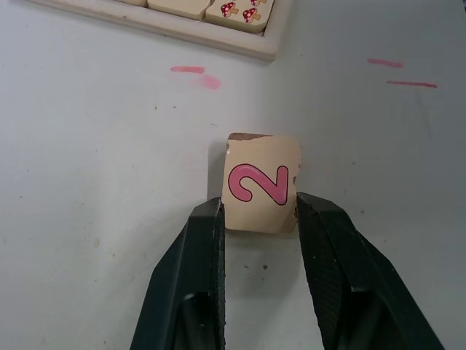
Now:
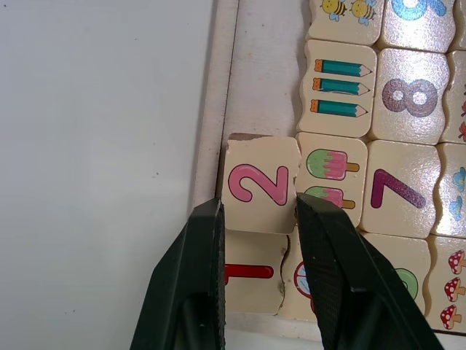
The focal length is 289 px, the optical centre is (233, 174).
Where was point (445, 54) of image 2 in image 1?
out of view
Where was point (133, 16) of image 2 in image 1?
out of view
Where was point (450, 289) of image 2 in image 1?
out of view
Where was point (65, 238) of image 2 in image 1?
out of view
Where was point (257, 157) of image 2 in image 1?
moved
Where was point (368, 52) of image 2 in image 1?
out of view
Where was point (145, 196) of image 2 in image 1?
out of view
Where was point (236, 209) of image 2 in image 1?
moved
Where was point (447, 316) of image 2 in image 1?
[226, 7]
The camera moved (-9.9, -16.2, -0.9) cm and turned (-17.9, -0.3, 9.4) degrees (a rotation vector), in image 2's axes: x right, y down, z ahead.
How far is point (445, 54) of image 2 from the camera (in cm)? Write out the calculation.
Same point in image 1: out of view, so can't triangulate
Depth ~ 11.1 cm
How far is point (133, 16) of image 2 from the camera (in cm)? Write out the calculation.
Same point in image 1: out of view, so can't triangulate
Depth ~ 11.1 cm
